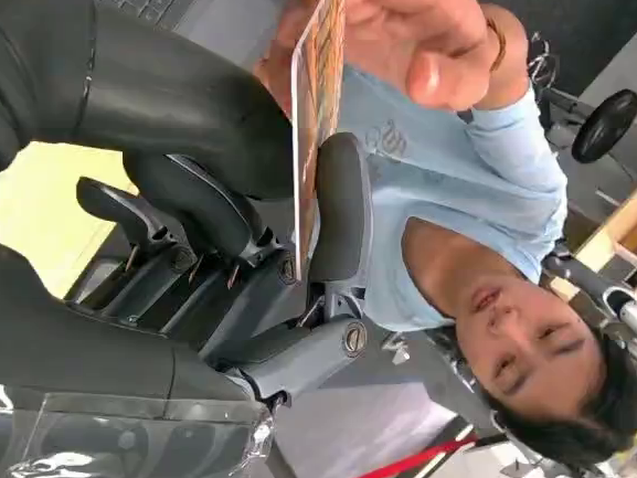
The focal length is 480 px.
Q1. Tell me the distance from the viewpoint to the surface at (101, 243). Tell me briefly.
A1. Somewhere near 24.8 inches.

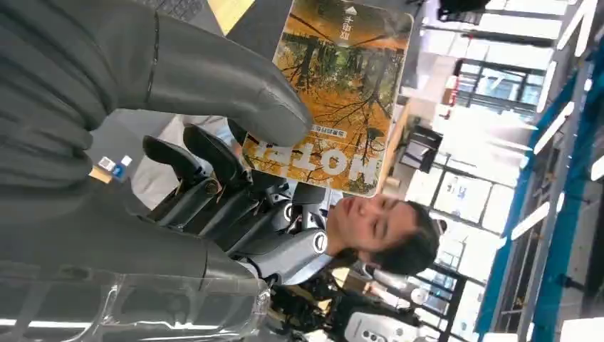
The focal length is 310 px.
Q2. Tell me the distance from the viewpoint to the surface at (368, 328). Tell me briefly.
A2. Somewhere near 65.3 inches.

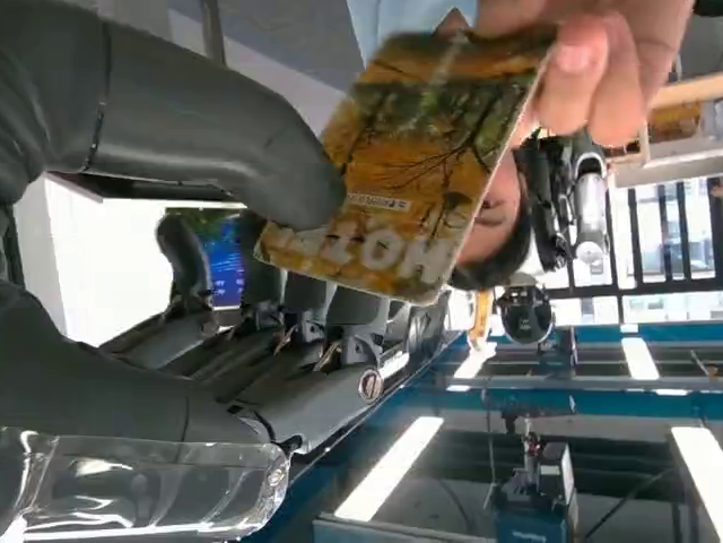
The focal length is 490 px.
Q3. Tell me the distance from the viewpoint to the surface at (562, 503). Tell me briefly.
A3. Somewhere near 71.7 inches.

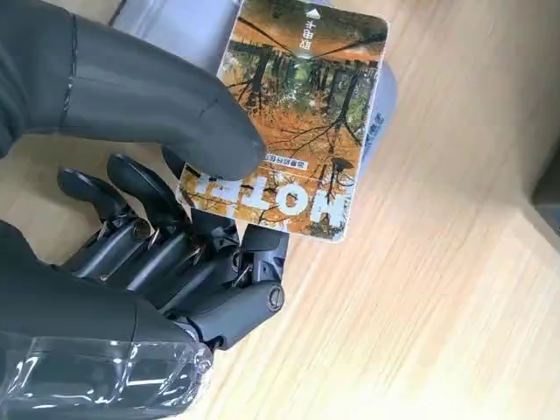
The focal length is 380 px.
Q4. Tell me the distance from the viewpoint to the card @ (291, 122). Tell me briefly.
A4. Somewhere near 5.0 inches.

